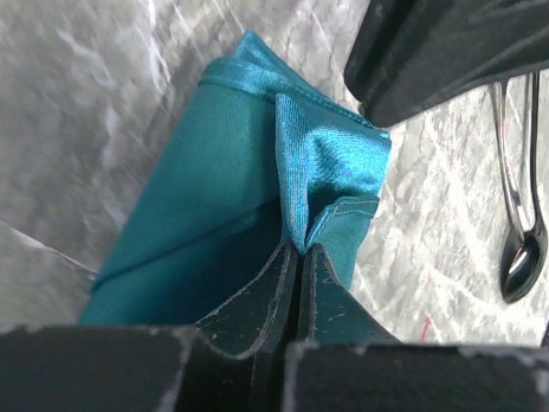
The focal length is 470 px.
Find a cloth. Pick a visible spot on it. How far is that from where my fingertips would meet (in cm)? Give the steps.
Where the fingertips would meet: pixel (305, 253), depth ≈ 14.9 cm
Cloth: pixel (266, 165), depth ≈ 14.8 cm
Ahead = object depth − fingertip depth = 14.8 − 14.9 = -0.1 cm
Right of the fingertips ≈ -1.2 cm
Down from the fingertips ≈ -2.8 cm
Straight-line distance = √(ahead² + right² + down²) = √((-0.1)² + (-1.2)² + (-2.8)²) = 3.0 cm
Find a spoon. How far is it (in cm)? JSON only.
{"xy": [523, 255], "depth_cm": 29.2}
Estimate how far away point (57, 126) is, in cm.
13.2
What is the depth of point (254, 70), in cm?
14.7
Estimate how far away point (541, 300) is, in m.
0.323
